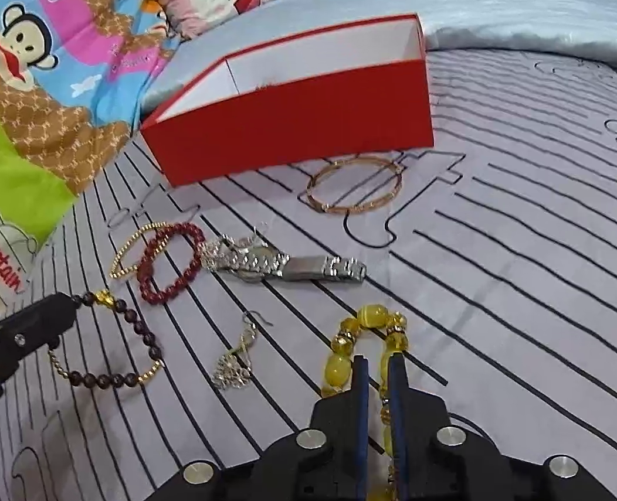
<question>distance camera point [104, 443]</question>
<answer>0.157 meters from the camera.</answer>
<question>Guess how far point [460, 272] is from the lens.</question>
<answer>It's roughly 0.160 meters from the lens.</answer>
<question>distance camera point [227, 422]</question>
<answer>It's about 0.148 meters away.</answer>
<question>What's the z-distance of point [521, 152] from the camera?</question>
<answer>I'd estimate 0.204 meters.</answer>
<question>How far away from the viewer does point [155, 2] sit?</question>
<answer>Its depth is about 0.802 meters.</answer>
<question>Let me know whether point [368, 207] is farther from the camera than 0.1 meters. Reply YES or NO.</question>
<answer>YES.</answer>
